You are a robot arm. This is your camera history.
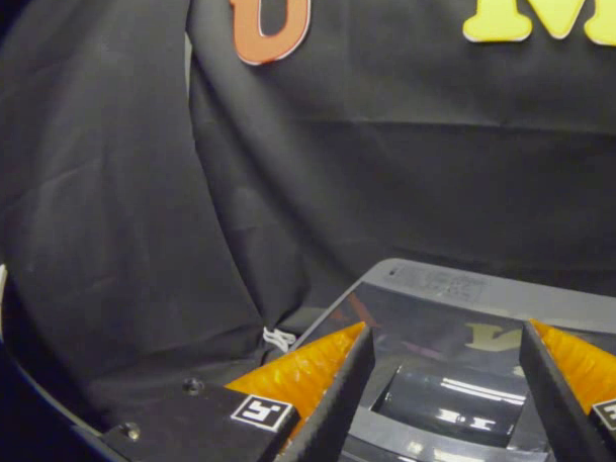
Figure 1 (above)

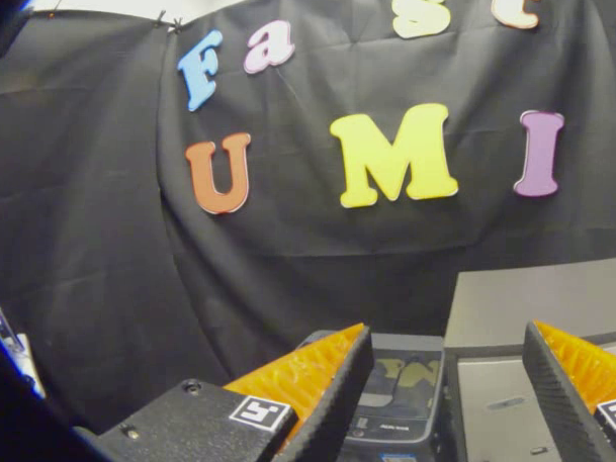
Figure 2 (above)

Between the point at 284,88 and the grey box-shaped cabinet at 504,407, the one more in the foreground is the grey box-shaped cabinet at 504,407.
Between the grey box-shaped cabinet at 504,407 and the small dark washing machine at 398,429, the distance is 21.2 centimeters.
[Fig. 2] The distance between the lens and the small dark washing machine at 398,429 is 45.8 centimeters.
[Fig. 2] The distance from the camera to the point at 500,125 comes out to 73.2 centimeters.
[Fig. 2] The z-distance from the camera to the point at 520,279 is 50.3 centimeters.
